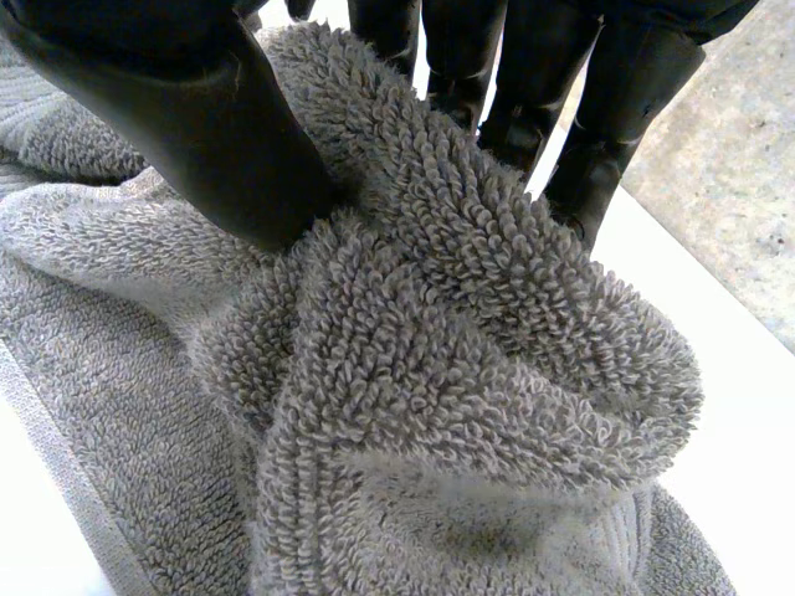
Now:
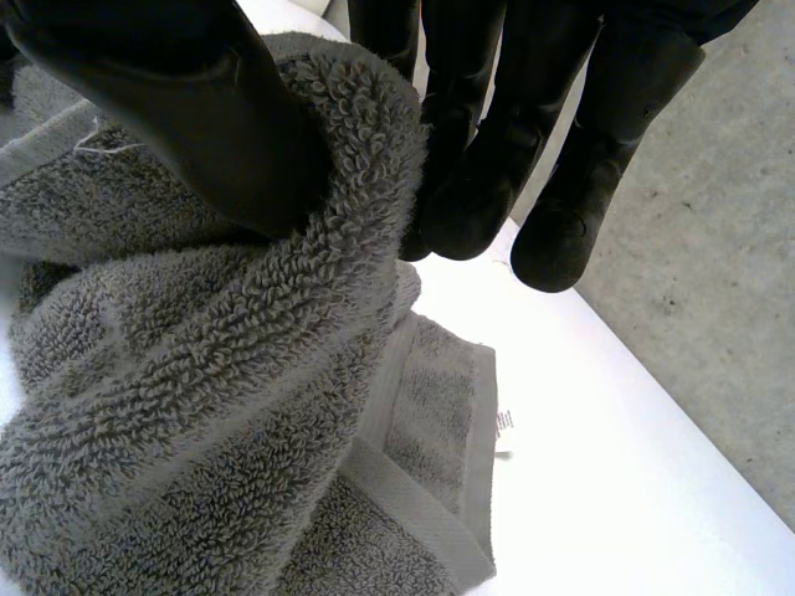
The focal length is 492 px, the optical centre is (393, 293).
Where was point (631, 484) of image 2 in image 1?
[741, 424]
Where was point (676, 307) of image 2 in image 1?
[785, 245]
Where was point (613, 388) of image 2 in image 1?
[714, 330]
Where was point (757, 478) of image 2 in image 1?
out of view
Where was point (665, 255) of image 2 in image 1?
[773, 190]
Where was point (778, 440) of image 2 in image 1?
out of view
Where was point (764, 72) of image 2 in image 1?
out of view
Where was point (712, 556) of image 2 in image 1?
out of view
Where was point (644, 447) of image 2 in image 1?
[751, 389]
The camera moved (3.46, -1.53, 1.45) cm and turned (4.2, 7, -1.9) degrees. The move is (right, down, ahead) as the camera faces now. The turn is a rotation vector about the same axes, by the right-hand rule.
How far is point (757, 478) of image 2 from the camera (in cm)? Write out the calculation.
Same point in image 1: out of view, so can't triangulate
Depth ≈ 55.4 cm
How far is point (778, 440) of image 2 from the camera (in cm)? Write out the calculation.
Same point in image 1: out of view, so can't triangulate
Depth ≈ 54.0 cm
